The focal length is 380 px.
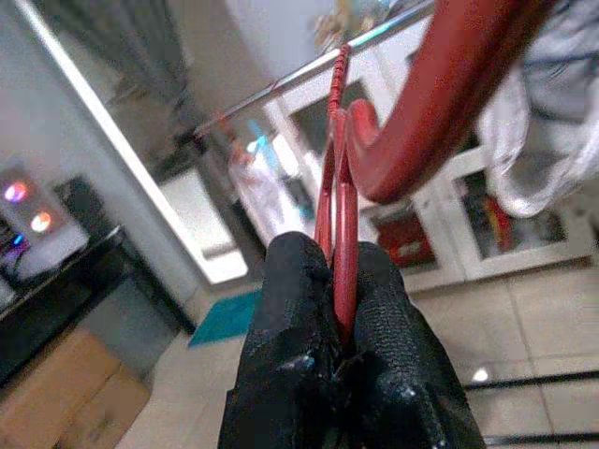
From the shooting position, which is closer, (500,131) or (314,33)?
(500,131)

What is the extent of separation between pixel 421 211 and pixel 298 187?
555mm

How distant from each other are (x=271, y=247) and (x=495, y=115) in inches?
22.85

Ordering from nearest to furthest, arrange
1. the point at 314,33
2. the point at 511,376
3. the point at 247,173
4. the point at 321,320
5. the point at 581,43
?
the point at 321,320, the point at 581,43, the point at 247,173, the point at 511,376, the point at 314,33

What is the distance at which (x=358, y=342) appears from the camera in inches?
2.49

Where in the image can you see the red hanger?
[440,103]

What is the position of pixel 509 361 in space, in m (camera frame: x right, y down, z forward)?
(0.510, 0.339, 0.923)

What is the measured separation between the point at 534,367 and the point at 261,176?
2.558ft

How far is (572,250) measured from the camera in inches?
40.17

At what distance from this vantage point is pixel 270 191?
0.645 meters

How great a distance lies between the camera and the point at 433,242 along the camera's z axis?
3.632 feet

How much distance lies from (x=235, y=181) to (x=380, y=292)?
2.273ft

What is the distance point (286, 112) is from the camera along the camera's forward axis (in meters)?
1.045

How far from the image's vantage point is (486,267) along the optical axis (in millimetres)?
1114

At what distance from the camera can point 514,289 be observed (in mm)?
1063

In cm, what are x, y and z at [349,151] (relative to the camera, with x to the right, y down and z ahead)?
(0.9, -1.2, 6.6)

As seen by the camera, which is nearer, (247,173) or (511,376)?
(247,173)

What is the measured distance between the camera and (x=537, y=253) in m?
1.052
